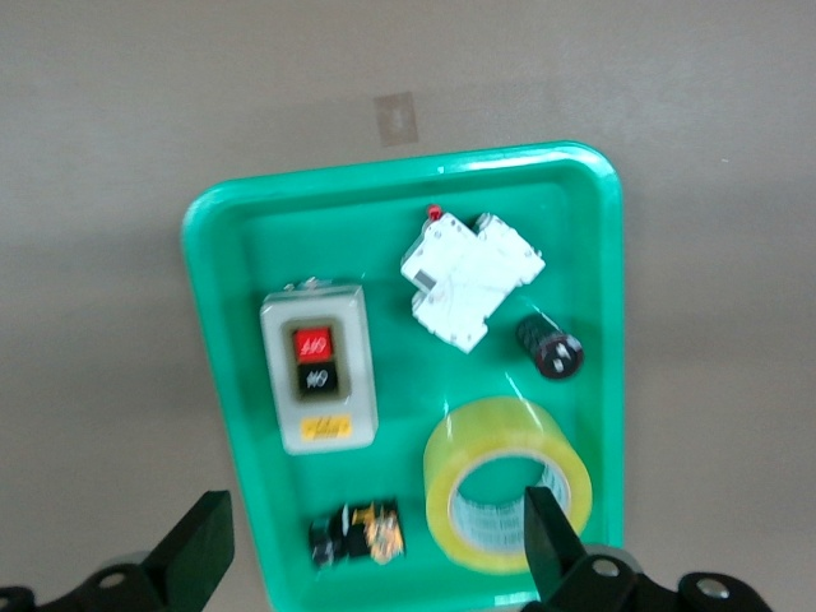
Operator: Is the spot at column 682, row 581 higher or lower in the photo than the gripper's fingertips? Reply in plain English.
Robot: In the photo, the spot at column 682, row 581 appears lower than the gripper's fingertips.
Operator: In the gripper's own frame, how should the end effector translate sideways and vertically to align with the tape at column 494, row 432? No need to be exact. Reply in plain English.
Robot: The sideways and vertical offset from the gripper's axis to the tape at column 494, row 432 is 6 cm right and 3 cm down.
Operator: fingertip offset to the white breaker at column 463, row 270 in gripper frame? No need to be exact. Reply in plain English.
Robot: Move 4 cm right, 7 cm up and 14 cm forward.
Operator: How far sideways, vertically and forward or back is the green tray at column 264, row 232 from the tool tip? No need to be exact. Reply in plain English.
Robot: To get to the green tray at column 264, row 232: 8 cm left, 10 cm up and 16 cm forward.
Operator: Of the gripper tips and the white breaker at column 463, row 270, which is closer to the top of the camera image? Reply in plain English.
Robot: The white breaker at column 463, row 270 is closer to the top edge than the gripper tips.
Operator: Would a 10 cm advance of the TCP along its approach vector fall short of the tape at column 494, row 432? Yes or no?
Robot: yes
